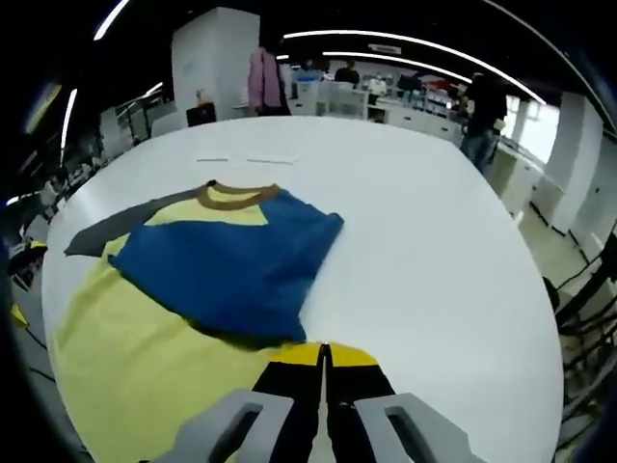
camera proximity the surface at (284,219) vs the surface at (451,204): The surface at (284,219).
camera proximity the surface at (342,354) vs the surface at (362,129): The surface at (342,354).
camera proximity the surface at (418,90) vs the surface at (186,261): The surface at (186,261).
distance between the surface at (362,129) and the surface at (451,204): 47.8 centimetres.
